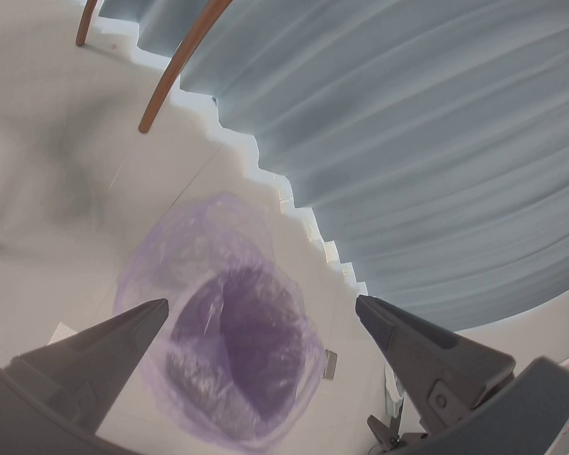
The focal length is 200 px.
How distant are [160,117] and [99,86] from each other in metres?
0.18

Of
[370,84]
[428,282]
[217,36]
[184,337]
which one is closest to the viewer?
[184,337]

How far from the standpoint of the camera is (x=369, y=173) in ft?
1.99

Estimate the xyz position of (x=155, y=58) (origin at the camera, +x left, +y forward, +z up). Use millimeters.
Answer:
(395, 416, 525)

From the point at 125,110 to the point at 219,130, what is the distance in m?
0.30

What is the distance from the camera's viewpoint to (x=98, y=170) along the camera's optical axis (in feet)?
0.94

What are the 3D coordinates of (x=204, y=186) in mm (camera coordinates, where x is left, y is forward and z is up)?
(210, 496, 104)

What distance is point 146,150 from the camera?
379 millimetres

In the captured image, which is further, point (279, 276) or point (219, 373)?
point (279, 276)

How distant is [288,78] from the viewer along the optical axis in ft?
1.35

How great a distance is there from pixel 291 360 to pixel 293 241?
1.664 ft

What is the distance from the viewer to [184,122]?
48.0 cm

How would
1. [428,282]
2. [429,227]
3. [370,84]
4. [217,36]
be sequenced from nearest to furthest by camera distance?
[217,36], [370,84], [429,227], [428,282]

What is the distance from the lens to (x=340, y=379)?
2.629 ft

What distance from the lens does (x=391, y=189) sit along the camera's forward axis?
0.68 metres

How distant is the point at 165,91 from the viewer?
293mm

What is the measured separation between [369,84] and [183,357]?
24.62 inches

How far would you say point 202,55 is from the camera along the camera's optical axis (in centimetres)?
36.6

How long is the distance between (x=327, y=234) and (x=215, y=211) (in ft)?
1.70

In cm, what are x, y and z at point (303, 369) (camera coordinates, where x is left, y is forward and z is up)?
(-3.1, 26.4, -20.4)

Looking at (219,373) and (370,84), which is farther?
(370,84)

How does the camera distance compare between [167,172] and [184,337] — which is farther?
[167,172]

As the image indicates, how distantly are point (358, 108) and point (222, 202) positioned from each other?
0.44 meters
